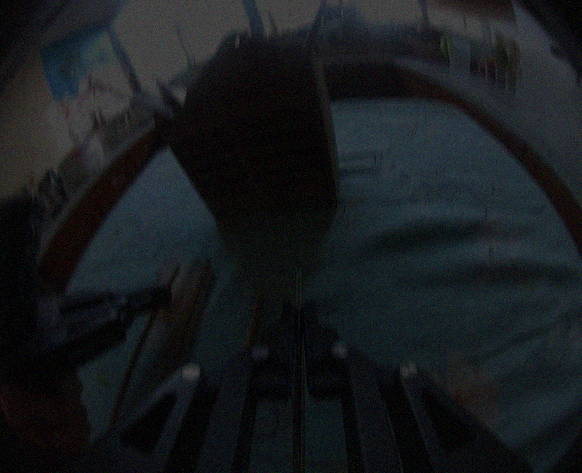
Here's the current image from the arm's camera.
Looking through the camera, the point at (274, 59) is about 10.1 centimeters away.
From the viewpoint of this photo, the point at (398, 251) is 14.6 centimeters away.
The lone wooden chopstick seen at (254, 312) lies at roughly 14.2 centimeters from the camera.
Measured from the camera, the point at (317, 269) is 15.4 centimeters away.
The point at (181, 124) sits 14.1 centimeters from the camera.
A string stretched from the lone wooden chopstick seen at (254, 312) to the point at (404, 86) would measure 96.1 centimeters.
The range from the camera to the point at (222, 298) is 15.8 centimeters.
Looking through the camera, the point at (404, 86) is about 63.3 centimeters away.
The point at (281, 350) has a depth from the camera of 7.9 centimeters.
